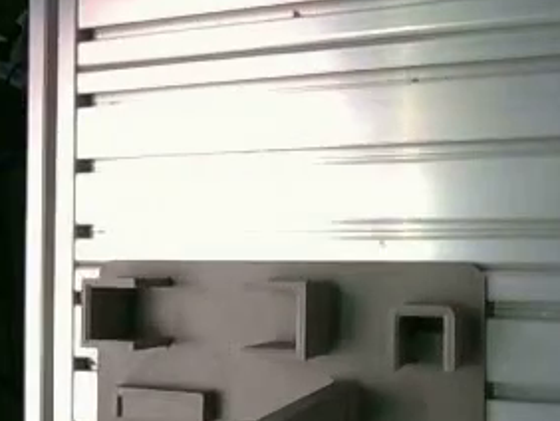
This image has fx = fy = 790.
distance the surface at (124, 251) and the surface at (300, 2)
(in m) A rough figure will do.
0.14
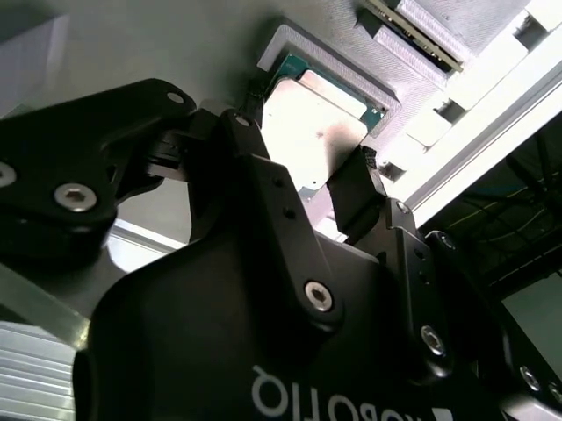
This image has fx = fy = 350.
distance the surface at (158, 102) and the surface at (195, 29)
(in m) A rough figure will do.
0.05
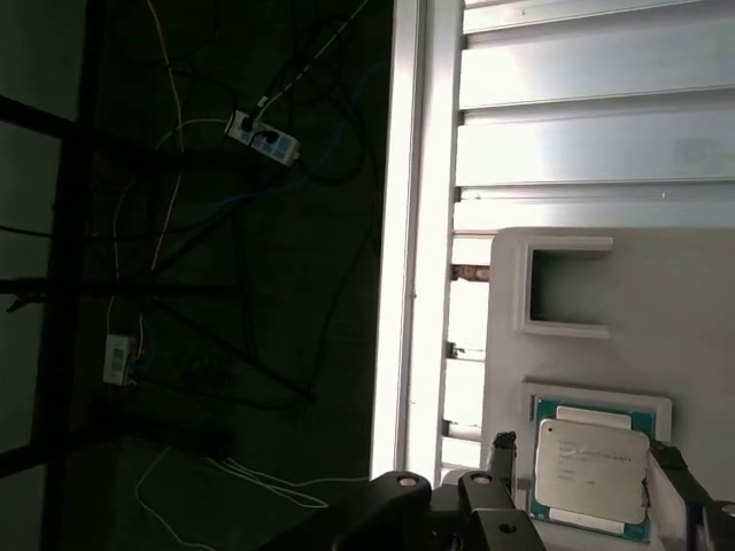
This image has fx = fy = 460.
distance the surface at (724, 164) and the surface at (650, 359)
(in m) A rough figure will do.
0.08
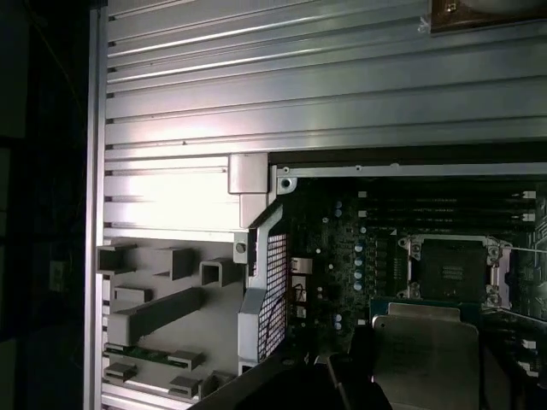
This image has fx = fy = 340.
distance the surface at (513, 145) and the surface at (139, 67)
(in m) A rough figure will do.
0.42
